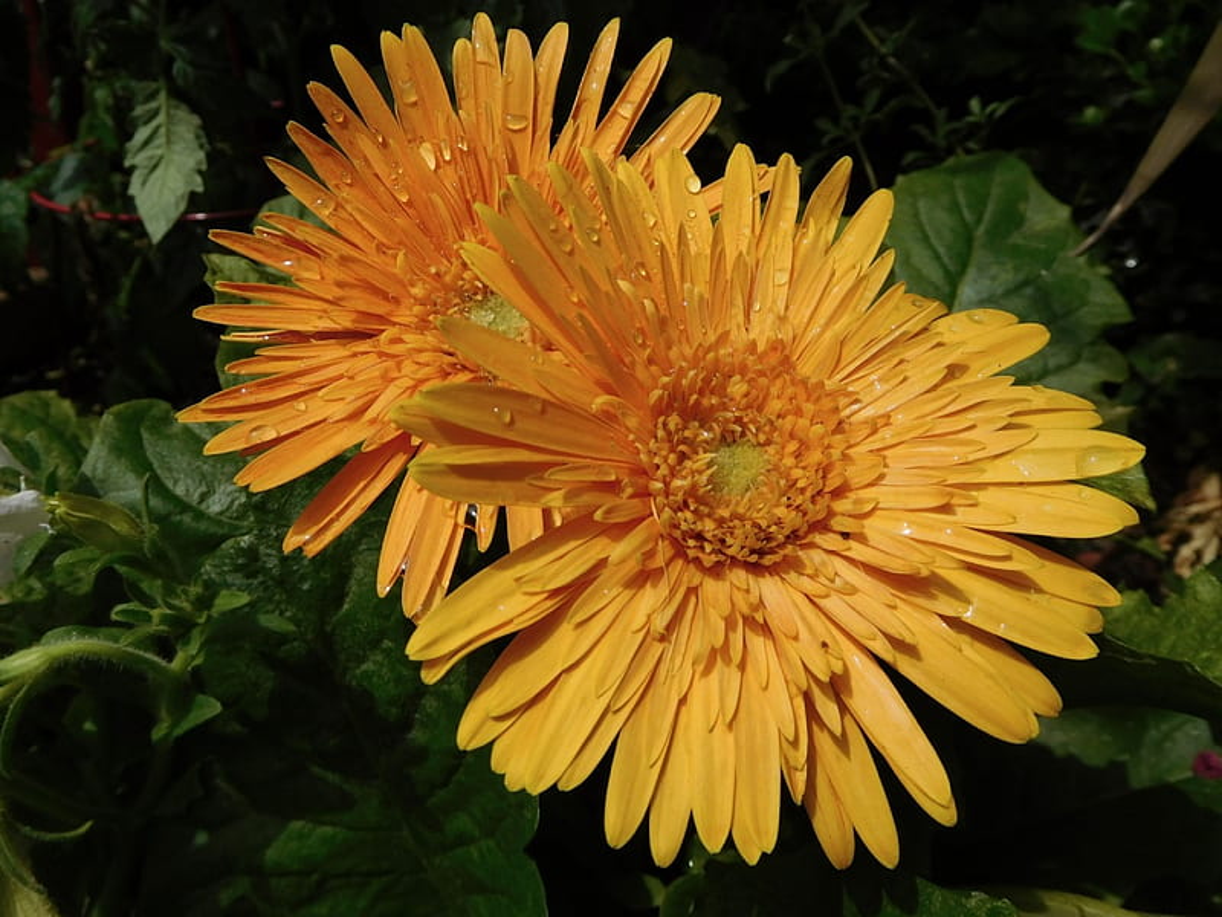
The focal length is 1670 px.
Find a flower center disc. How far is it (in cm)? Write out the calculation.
Position in the image: (743, 456)
Edge pixels: (729, 561), (753, 344)
Apparent size = √((753 - 729)² + (561 - 344)²) = 218 px
Real size ≈ 2.9 cm
Depth = focal length · real size / apparent size = 1670 · 2.9 / 218 = 22.2 cm
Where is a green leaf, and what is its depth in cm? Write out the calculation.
Position in the image: (1010, 265)
Edge pixels: (912, 173), (1123, 375)
Apparent size = √((1123 - 912)² + (375 - 173)²) = 292 px
Real size ≈ 5.2 cm
Depth = focal length · real size / apparent size = 1670 · 5.2 / 292 = 29.7 cm
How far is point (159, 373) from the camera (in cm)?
34.1
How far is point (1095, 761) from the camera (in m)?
0.283
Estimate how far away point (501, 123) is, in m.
0.228
